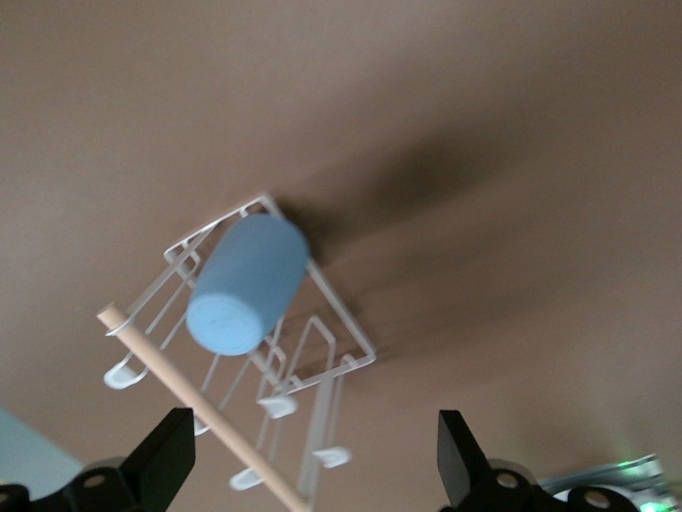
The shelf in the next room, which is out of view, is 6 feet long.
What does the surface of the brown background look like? It looks smooth and plain, with soft dark shadows across part of it.
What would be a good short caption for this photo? Blue cup on a white rack
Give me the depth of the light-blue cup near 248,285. 285mm
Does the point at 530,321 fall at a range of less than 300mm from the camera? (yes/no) no
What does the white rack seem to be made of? Coated metal wire
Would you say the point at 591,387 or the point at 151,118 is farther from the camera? the point at 591,387
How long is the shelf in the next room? 6 feet
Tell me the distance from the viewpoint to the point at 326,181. 375mm
